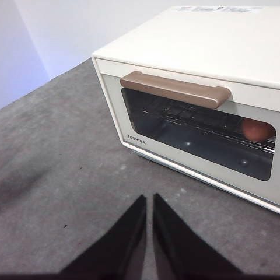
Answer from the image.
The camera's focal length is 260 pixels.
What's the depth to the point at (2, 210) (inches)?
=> ~18.0 inches
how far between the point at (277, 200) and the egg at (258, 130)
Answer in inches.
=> ~3.7 inches
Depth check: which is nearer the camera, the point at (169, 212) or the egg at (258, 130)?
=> the point at (169, 212)
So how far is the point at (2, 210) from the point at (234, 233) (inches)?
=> ~14.8 inches
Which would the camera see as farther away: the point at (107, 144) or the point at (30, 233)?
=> the point at (107, 144)
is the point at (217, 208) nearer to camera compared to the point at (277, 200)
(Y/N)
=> N
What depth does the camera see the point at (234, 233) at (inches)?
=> ~13.4 inches
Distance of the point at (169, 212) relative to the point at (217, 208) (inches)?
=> ~11.9 inches
